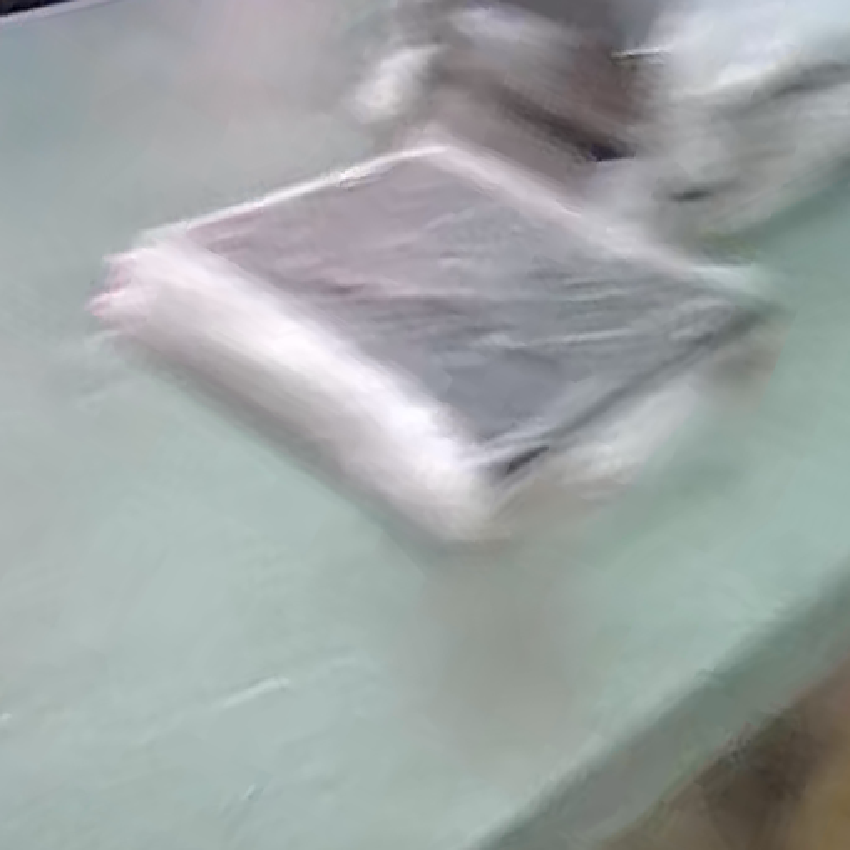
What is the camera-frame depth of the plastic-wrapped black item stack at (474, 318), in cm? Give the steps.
Edges: (144, 232), (655, 451)
Real span across the view: about 39.7 cm
Span in the image = sqrt((655 - 144)^2 + (451 - 232)^2) = 556 px
Focal length: about 1120 px
Depth = focal length * real span / span in the image = 1120 * 39.7 / 556 = 80.0 cm
